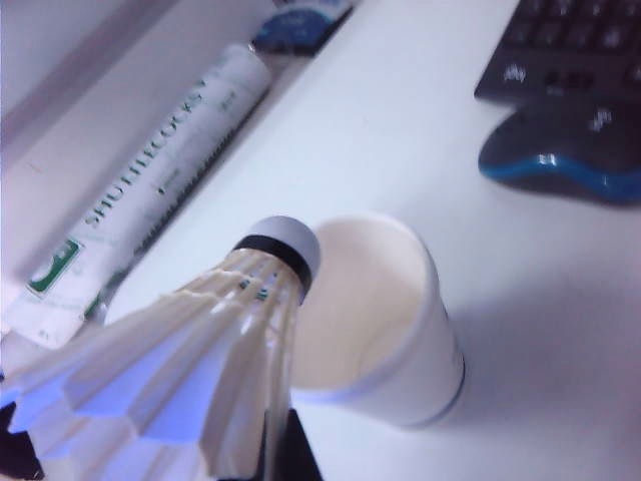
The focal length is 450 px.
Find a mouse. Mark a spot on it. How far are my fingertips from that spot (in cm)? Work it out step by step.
Where the fingertips would meet: at (283, 416), depth ≈ 9.6 cm
Mouse: at (577, 149), depth ≈ 22.3 cm
Forward = object depth - fingertip depth = 22.3 - 9.6 = 12.7 cm
Right of the fingertips ≈ 13.1 cm
Down from the fingertips ≈ -8.1 cm
Straight-line distance = √(forward² + right² + down²) = √(12.7² + 13.1² + (-8.1)²) = 20.0 cm
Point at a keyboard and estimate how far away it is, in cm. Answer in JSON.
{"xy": [562, 49], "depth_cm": 27.2}
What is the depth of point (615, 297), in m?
0.21
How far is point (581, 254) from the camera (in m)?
0.23
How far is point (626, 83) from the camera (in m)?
0.24
